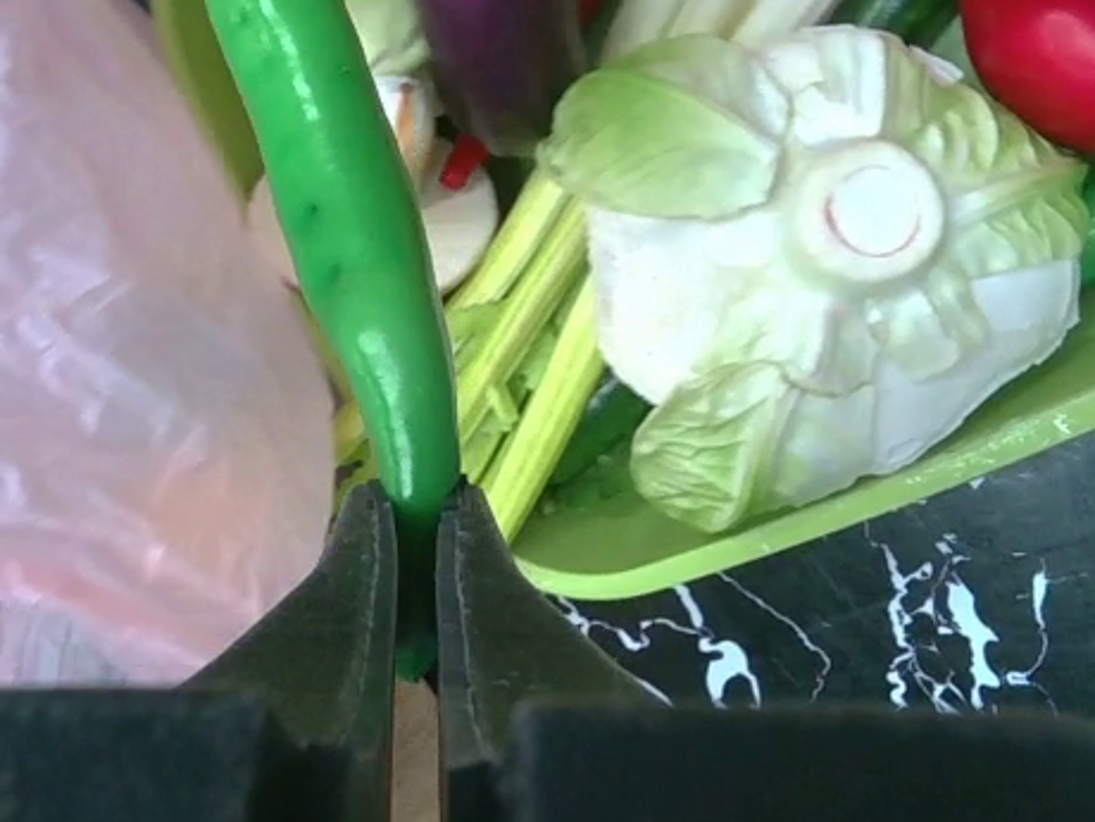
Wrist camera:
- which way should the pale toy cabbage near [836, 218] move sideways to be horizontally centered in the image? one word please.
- left
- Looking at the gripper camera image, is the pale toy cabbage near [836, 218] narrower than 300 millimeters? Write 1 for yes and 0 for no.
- 1
